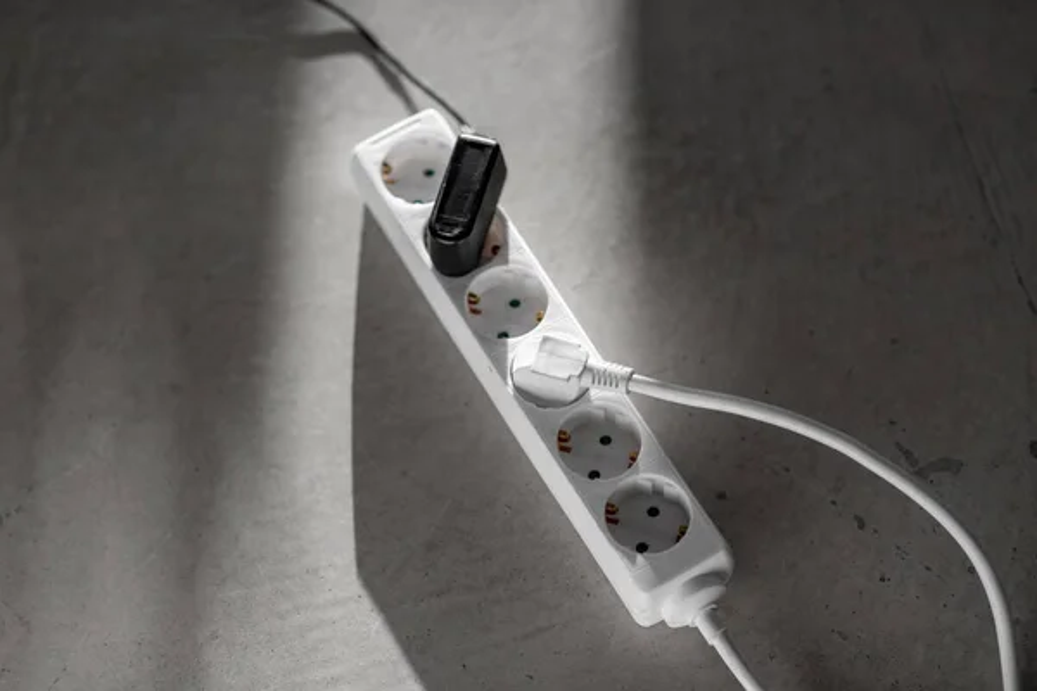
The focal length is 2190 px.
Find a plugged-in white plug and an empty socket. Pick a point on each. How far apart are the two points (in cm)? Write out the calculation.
Plugged-in white plug: pixel (578, 367), depth ~ 102.2 cm
Empty socket: pixel (647, 515), depth ~ 102.5 cm
Offset in the image plane ~ 7.7 cm
Depth offset = 102.5 - 102.2 = 0.3 cm
Straight-line distance = sqrt(offset in the image plane**2 + depth offset**2) = sqrt(7.7**2 + 0.3**2) = 7.7 cm
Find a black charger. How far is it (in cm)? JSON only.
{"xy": [465, 204], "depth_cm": 106.1}
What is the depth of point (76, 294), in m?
1.133
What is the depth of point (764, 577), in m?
1.041
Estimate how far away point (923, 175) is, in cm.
114.9
